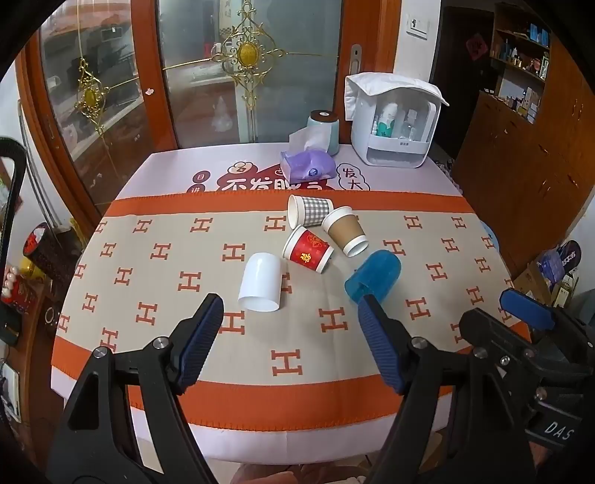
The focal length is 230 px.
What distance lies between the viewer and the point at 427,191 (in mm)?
661

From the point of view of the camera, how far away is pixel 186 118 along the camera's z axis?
74.7cm

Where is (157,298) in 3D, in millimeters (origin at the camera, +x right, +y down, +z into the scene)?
(-276, 130, 397)

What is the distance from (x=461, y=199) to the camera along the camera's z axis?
0.648m

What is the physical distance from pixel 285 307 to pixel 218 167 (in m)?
0.517

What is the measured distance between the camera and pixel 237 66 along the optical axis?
0.619 metres

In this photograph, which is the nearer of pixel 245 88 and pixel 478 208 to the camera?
pixel 245 88

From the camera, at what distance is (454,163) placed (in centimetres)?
204.9

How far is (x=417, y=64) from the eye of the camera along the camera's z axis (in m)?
0.585

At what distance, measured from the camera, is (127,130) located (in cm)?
83.5

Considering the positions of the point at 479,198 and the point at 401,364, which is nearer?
the point at 401,364

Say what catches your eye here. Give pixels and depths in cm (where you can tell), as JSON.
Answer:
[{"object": "white cup", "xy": [259, 281], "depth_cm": 37.4}, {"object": "brown paper cup", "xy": [344, 231], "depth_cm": 45.8}, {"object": "teal canister", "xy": [334, 134]}, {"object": "blue translucent cup", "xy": [373, 280], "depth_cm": 37.8}, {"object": "checked paper cup", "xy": [309, 210], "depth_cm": 48.9}, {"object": "red paper cup", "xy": [307, 251], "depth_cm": 42.1}]

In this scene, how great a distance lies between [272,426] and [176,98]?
3.278 ft

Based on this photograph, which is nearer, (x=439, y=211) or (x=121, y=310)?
(x=121, y=310)

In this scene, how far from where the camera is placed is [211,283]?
1.414 feet

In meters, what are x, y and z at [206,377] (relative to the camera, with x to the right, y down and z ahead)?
(-0.143, 0.238, 0.308)

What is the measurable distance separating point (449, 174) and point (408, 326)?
254.5 cm

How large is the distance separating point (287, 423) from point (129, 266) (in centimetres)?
47.0
